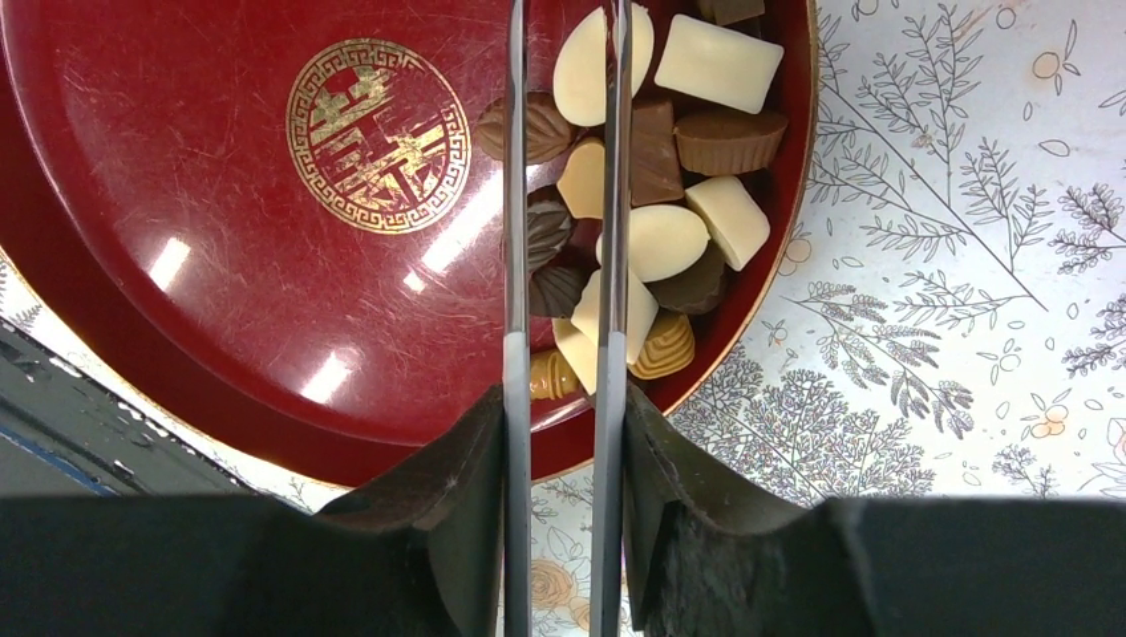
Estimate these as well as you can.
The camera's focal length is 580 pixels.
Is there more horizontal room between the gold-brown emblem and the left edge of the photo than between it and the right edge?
no
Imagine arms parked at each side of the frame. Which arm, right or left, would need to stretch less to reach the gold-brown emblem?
left
